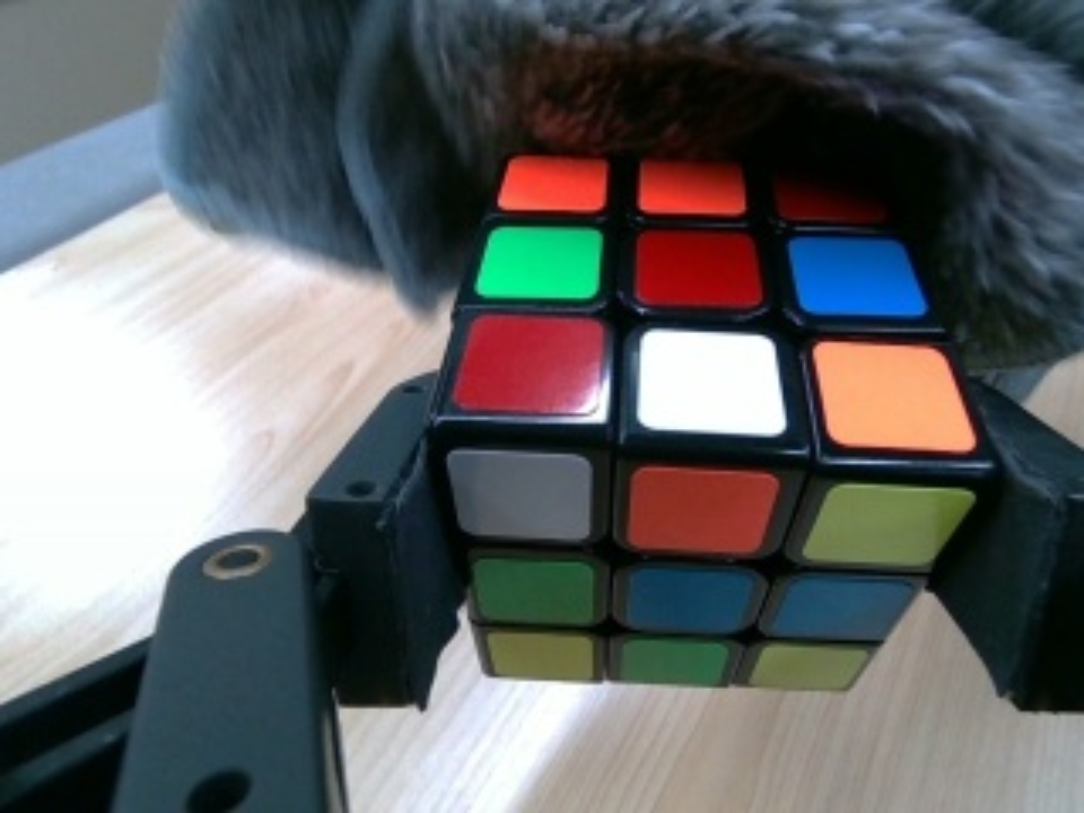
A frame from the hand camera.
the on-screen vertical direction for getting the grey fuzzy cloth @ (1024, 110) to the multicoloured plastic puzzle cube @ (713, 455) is down
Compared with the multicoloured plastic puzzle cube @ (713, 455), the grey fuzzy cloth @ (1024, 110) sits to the right in the photo.
